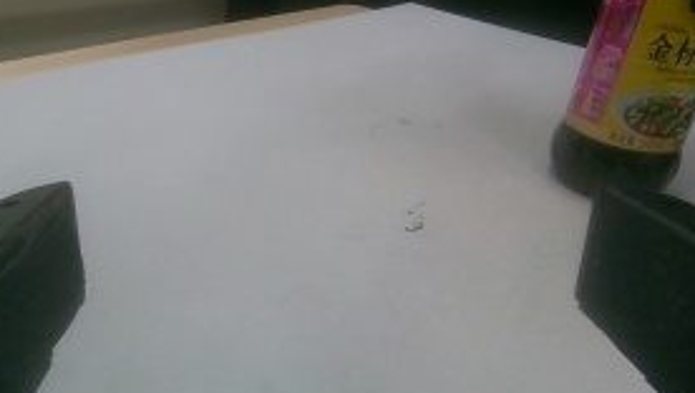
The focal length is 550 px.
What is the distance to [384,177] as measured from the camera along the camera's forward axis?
0.324 metres

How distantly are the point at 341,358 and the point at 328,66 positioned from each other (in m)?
0.325

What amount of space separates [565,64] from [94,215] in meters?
0.474

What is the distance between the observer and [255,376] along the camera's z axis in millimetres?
193

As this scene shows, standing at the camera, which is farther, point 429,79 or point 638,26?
point 429,79

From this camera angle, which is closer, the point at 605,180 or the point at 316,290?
the point at 316,290

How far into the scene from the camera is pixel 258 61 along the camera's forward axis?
1.550 feet

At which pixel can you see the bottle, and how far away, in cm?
(640, 66), 29.2 cm

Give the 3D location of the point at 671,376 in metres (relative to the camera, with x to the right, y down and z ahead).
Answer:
(0.044, 0.025, 0.083)

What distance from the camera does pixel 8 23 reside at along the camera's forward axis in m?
1.318

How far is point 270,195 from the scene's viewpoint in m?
0.293

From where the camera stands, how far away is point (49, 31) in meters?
1.413

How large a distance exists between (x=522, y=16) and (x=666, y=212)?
988mm

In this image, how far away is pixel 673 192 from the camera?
1.167 feet

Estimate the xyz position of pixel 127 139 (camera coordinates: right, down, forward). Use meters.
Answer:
(-0.137, -0.035, 0.324)

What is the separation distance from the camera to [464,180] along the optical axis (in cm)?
33.4

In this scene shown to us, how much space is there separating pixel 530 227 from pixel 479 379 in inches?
4.47
